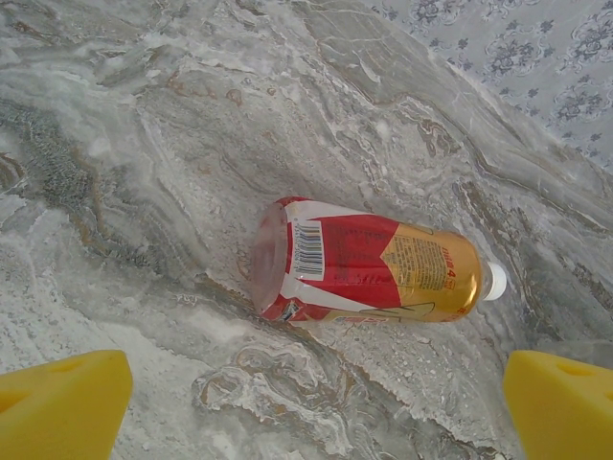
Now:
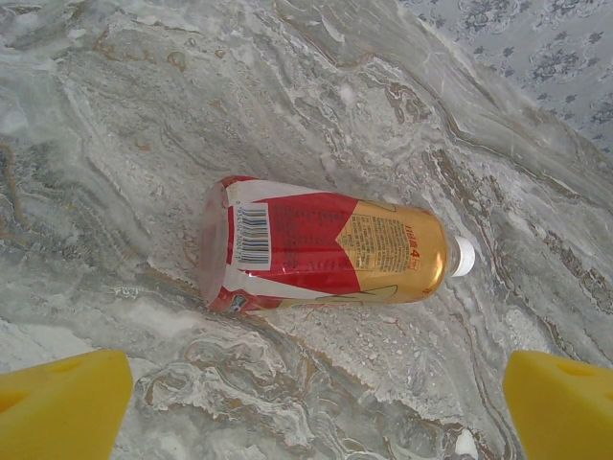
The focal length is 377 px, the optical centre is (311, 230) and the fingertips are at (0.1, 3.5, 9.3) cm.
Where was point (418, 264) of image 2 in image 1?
[454, 283]
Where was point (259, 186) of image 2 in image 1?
[313, 206]
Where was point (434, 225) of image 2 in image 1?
[468, 249]
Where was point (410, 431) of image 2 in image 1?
[444, 451]
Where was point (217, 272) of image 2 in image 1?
[275, 281]
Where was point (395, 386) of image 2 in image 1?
[429, 405]
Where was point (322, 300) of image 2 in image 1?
[365, 313]
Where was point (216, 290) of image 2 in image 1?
[273, 298]
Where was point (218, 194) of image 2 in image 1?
[277, 212]
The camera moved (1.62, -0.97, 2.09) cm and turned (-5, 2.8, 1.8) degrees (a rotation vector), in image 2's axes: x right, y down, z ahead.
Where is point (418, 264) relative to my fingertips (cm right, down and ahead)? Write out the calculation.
Same point in image 1: (454, 283)
Lens distortion: small
With the camera's turn undone = (454, 283) rotated by (5, -2.8, -1.8) degrees = (433, 245)
Shift in y = 245 - 264 = -19 px
Pixels from centre = 245 - 230 = 15 px
Depth = (focal length * move down - pixels from centre * move ahead) / shift = (377 * (-0.97) - 15 * 2.09) / (-19) = (-365.69 - 31.35) / (-19) = -397.04 / (-19) = 20.9 cm
Right of the camera = (x - centre x) * depth / focal length = (418 - 311) * 20.9 / 377 = 5.9 cm
Down from the camera = (y - centre y) * depth / focal length = (264 - 230) * 20.9 / 377 = 1.9 cm
Offset = (right, down, depth) - fingertips = (5.9, 1.9, 20.9) - (0.1, 3.5, 9.3) = (5.8, -1.6, 11.6) cm
Is that point where the fingertips would close? no
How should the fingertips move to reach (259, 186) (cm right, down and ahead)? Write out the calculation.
Same point in image 1: (313, 206)
Lens distortion: small
With the camera's turn undone = (313, 206) rotated by (5, -2.8, -1.8) degrees = (293, 173)
Shift in x = 293 - 259 = 34 px
Pixels from centre = 293 - 311 = -18 px
Depth = (focal length * move right - pixels from centre * move ahead) / shift = (377 * 1.62 - (-18) * 2.09) / 34 = (610.74 - (-37.62)) / 34 = 648.36 / 34 = 19.1 cm
Right of the camera = (x - centre x) * depth / focal length = (259 - 311) * 19.1 / 377 = -2.6 cm
Down from the camera = (y - centre y) * depth / focal length = (186 - 230) * 19.1 / 377 = -2.2 cm
Offset = (right, down, depth) - fingertips = (-2.6, -2.2, 19.1) - (0.1, 3.5, 9.3) = (-2.7, -5.7, 9.8) cm
Is that point where the fingertips would close? no
